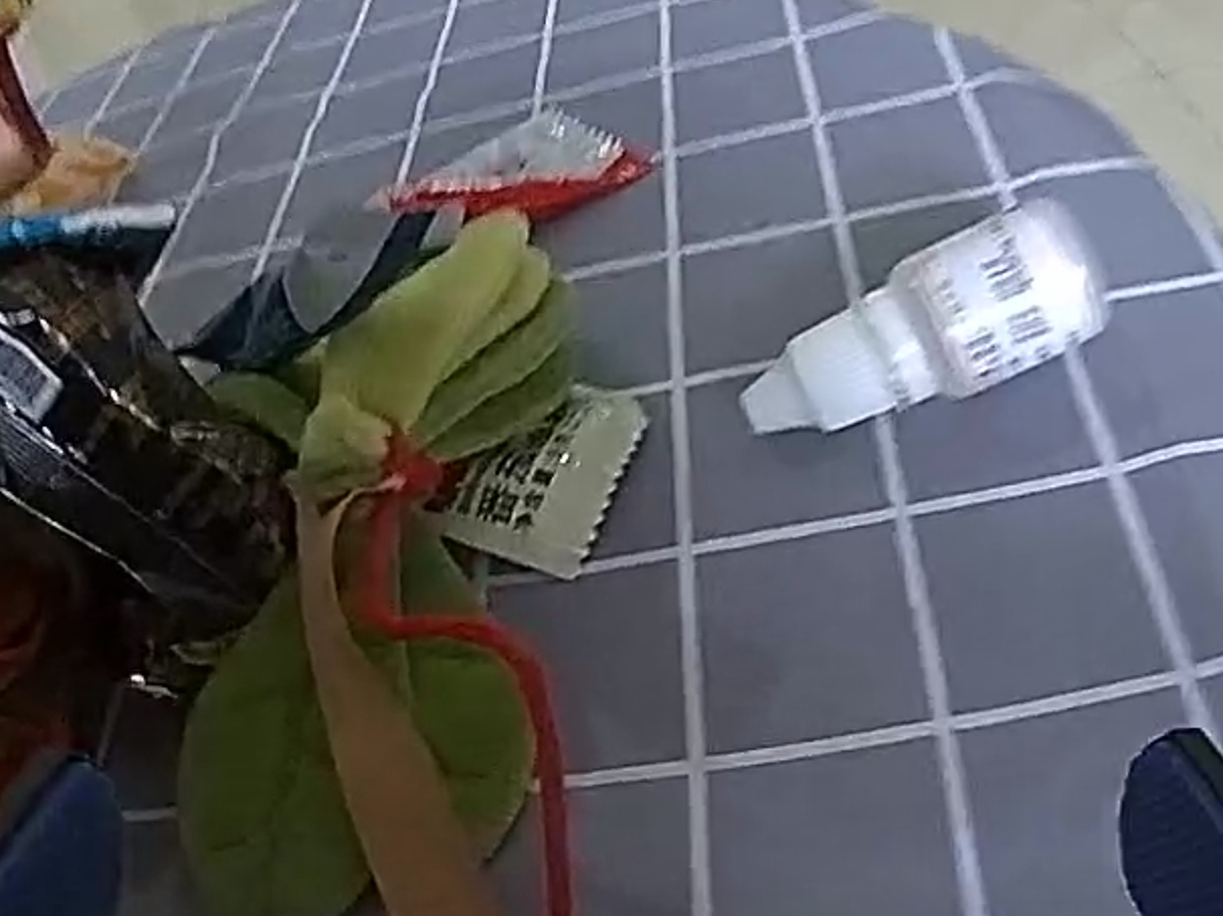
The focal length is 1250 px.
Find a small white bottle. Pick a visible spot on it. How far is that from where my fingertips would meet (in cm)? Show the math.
Where the fingertips would meet: at (635, 743), depth ≈ 12.9 cm
Small white bottle: at (1001, 296), depth ≈ 18.8 cm
Forward = object depth - fingertip depth = 18.8 - 12.9 = 5.9 cm
Right of the fingertips ≈ 5.7 cm
Down from the fingertips ≈ -5.2 cm
Total distance = √(forward² + right² + down²) = √(5.9² + 5.7² + (-5.2)²) = 9.7 cm
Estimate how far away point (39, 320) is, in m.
0.15
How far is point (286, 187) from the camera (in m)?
0.32
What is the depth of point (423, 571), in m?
0.17
